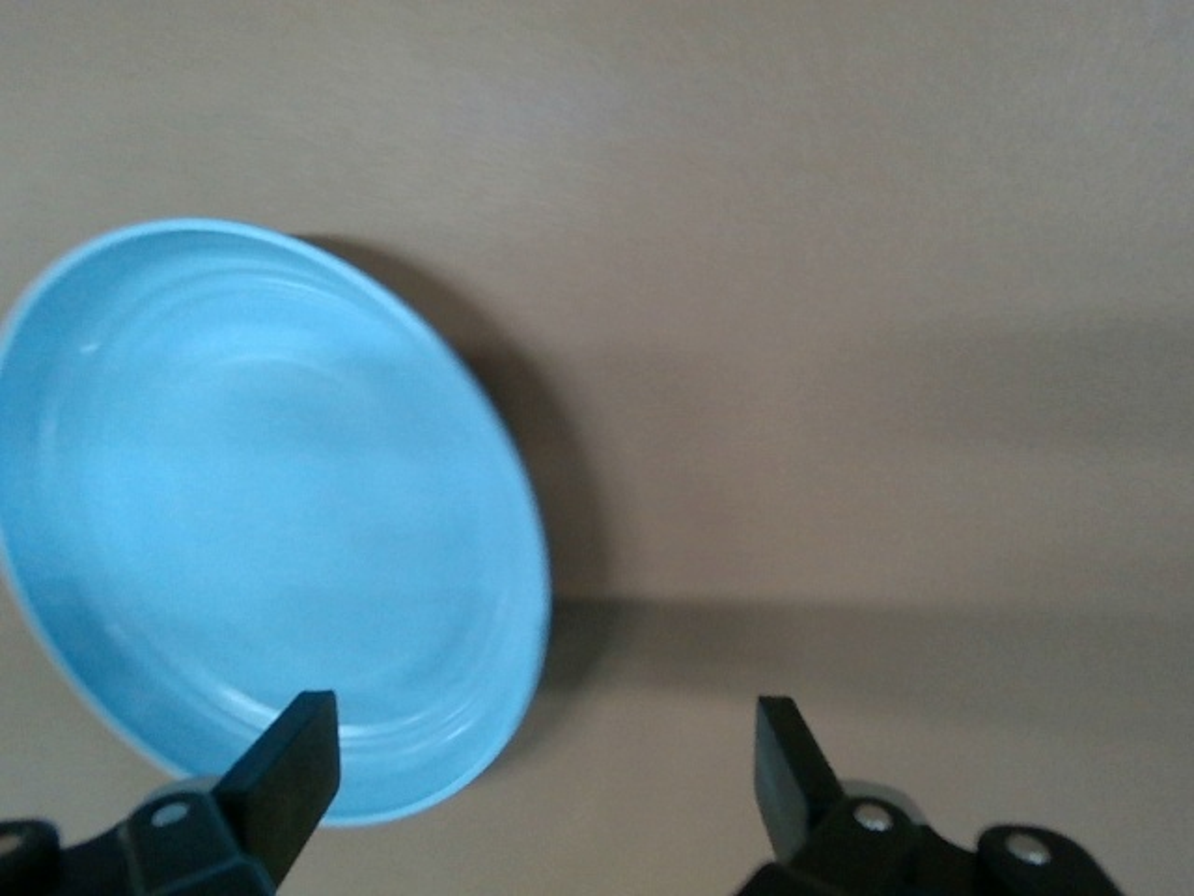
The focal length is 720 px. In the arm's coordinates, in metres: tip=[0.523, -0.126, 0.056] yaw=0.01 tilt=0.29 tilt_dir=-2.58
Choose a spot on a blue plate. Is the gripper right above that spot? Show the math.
Blue plate: at (245, 525)
Where the gripper would land: (617, 589)
Offset right in the image ≈ -0.128 m
Offset up in the image ≈ 0.012 m
Image right, in the arm's axes = (cos(yaw), sin(yaw)) = (cos(0.01), sin(0.01)) = (1.000, 0.010)
Image up, in the arm's axes = (-sin(yaw), cos(yaw)) = (-0.010, 1.000)
Move = offset right × image right + offset up × image up = -0.128 × (1.000, 0.010) + 0.012 × (-0.010, 1.000) = (-0.128, 0.011) m
Target = tip + move = (0.523, -0.126) + (-0.128, 0.011) = (0.395, -0.115) m
Length of the move = √((-0.128)² + 0.011²) = 0.128 m
Lined up (within 0.02 m)? 0.128 ≥ 0.02, so no
